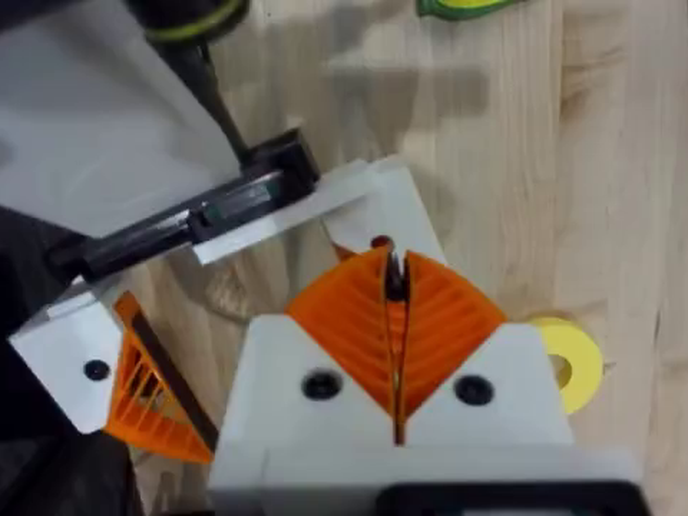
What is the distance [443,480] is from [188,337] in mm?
344

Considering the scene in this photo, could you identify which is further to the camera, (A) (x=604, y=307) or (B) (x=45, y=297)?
(B) (x=45, y=297)

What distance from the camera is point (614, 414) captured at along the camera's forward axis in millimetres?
447

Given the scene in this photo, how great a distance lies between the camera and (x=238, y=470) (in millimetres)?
112

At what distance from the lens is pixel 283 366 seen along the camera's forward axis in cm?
14.6

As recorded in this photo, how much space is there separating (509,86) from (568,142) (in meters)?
0.06

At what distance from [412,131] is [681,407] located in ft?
1.13

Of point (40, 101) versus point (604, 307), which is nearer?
point (40, 101)

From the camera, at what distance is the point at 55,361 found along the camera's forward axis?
0.22 m

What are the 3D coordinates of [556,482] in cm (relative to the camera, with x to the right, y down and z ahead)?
(4.1, 4.3, 9.9)

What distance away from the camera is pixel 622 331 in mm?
424

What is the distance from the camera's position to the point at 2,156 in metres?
0.12

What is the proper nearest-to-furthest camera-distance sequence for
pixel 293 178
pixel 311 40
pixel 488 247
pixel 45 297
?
pixel 293 178 < pixel 311 40 < pixel 488 247 < pixel 45 297

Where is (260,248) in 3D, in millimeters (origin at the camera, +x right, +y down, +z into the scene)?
(-62, -7, 396)

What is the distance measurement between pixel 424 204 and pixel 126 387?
0.784 feet

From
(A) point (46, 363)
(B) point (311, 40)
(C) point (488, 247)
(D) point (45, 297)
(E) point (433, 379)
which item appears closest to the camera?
(E) point (433, 379)

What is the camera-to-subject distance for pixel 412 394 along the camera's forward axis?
135 millimetres

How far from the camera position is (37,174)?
5.31 inches

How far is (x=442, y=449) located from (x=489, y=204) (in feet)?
1.00

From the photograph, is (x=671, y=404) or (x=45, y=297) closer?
(x=671, y=404)

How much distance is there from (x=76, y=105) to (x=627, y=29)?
37.3cm

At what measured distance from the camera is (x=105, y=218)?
17.3 cm

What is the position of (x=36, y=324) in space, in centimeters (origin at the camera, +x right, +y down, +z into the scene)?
(-12.0, 2.6, 21.5)
